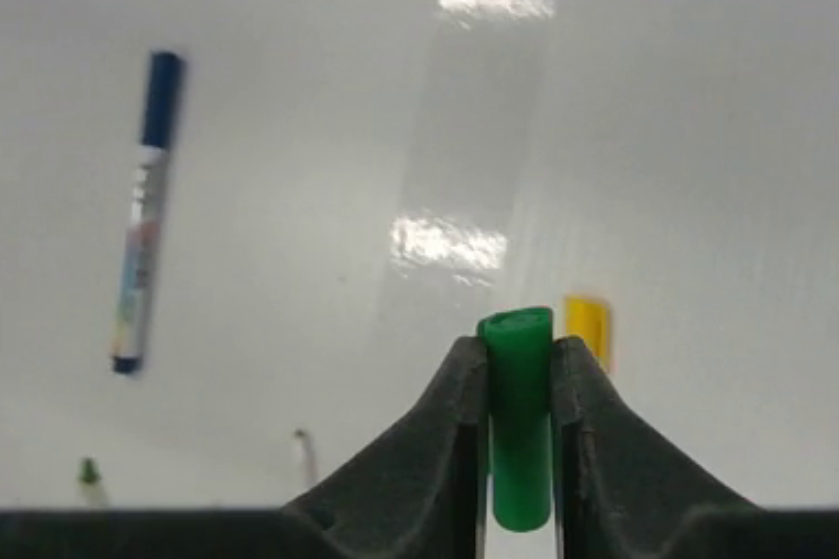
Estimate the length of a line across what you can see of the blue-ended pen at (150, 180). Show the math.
Actual size ≈ 14.1 cm
Edges: (125, 373), (168, 53)
Apparent size = √((168 - 125)² + (373 - 53)²) = 323 px
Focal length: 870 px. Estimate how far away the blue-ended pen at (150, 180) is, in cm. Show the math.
Distance from the camera = focal length · actual size / apparent size = 870 · 14.1 / 323 = 38.0 cm
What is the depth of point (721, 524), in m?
0.037
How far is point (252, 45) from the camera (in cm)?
36.6
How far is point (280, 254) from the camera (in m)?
0.358
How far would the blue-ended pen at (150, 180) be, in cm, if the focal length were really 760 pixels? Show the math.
Distance from the camera = focal length · actual size / apparent size = 760 · 14.1 / 323 = 33.2 cm
